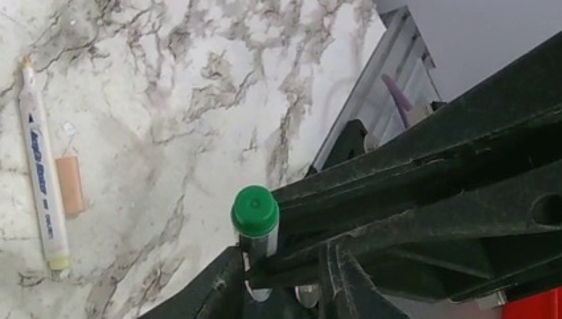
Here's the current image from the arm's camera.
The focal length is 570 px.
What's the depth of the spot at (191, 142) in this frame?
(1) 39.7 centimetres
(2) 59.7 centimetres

1

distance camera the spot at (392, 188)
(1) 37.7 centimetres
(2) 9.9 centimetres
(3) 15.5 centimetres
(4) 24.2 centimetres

3

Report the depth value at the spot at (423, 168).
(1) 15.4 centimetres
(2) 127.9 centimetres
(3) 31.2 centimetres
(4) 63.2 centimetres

1

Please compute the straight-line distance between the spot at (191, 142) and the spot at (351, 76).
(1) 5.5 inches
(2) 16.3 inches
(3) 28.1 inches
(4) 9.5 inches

4

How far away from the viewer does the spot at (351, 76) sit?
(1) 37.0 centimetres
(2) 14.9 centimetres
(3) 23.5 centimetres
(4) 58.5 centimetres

4

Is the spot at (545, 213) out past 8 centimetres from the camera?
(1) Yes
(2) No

1

